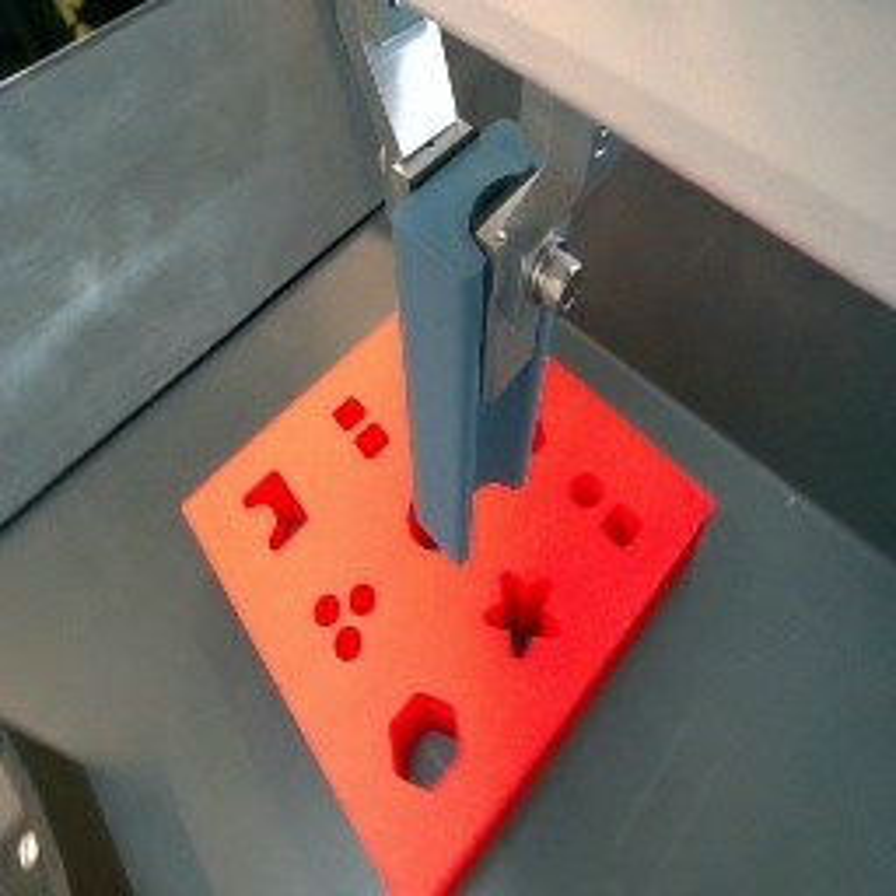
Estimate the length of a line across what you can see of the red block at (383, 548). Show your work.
Actual size ≈ 23.3 cm
Edge pixels: (257, 437), (576, 716)
Apparent size = √((576 − 257)² + (716 − 437)²) = 424 px
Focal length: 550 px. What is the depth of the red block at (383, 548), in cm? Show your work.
Distance = focal length × actual size ÷ apparent size = 550 × 23.3 ÷ 424 = 30.2 cm
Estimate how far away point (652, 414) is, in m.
0.40
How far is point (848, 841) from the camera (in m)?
0.27
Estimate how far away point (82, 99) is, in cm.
43.8
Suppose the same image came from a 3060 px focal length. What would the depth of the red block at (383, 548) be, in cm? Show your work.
Distance = focal length × actual size ÷ apparent size = 3060 × 23.3 ÷ 424 = 168.2 cm
